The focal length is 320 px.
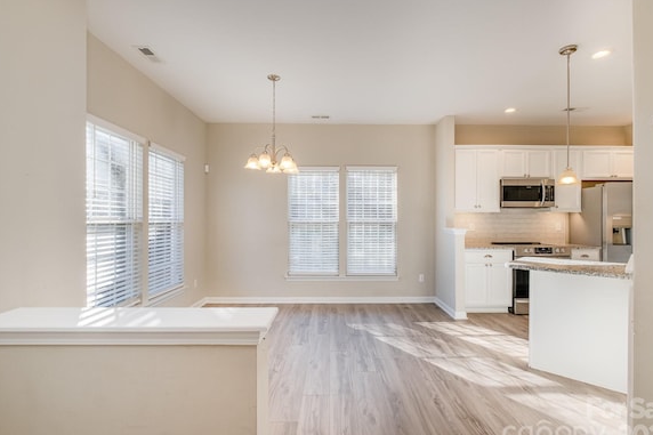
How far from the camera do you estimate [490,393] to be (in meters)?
2.50

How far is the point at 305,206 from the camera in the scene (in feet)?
17.5

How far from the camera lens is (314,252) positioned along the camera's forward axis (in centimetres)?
533

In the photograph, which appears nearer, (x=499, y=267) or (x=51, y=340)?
(x=51, y=340)

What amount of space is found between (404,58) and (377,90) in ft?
2.64

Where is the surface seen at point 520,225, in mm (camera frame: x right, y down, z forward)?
(3272, 137, 5243)

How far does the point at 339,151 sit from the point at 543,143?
11.1 feet

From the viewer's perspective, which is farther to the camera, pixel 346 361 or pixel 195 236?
pixel 195 236

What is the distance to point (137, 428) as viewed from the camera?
1.29m

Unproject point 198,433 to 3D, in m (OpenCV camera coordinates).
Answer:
(-0.51, 0.86, 1.27)

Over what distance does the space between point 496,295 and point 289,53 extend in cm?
430

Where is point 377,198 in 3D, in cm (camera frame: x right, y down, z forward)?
(86, -32, 531)

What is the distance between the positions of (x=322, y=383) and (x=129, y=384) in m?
1.77

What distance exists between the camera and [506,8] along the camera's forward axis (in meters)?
2.30

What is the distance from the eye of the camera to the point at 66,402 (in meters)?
1.31

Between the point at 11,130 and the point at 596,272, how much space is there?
12.4ft

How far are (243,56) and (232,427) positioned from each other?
3.00m

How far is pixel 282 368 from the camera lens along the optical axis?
9.86ft

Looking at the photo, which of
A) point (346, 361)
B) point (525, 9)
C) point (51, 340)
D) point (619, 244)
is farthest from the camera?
point (619, 244)

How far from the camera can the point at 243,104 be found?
4398mm

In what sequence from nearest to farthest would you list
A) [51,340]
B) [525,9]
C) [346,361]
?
[51,340] → [525,9] → [346,361]

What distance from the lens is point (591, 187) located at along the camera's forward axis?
478cm

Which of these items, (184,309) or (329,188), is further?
(329,188)
